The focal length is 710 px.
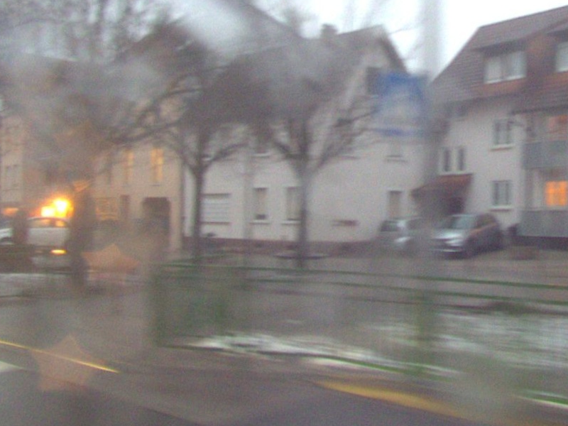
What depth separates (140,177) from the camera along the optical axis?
39.2 metres

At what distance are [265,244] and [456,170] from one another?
9725 millimetres

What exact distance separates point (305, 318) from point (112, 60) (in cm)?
674

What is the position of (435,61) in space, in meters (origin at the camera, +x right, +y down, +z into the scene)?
(1.79, -1.72, 8.13)

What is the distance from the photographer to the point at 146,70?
14.8 m

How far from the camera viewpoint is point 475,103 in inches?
309

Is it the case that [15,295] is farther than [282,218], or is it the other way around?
[282,218]

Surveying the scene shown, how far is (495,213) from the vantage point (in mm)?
31079

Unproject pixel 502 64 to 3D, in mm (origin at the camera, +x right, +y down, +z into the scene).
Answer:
(9924, -6553, 31135)

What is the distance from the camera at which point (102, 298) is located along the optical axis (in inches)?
509

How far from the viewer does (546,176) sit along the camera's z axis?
90.0ft

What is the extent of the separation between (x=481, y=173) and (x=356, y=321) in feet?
78.4

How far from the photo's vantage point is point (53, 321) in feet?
33.9

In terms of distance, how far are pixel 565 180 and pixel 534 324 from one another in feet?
69.1

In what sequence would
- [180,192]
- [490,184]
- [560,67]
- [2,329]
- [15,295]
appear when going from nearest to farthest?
[2,329] → [15,295] → [560,67] → [490,184] → [180,192]

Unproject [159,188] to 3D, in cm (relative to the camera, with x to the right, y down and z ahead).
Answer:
(-635, -123, 3796)

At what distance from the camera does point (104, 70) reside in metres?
14.1

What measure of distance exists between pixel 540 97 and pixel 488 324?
69.4 ft

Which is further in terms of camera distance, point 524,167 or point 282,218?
point 282,218

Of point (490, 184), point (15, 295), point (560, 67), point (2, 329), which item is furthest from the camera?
point (490, 184)

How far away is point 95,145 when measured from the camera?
13766 mm

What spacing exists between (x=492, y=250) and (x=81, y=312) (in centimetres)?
2113
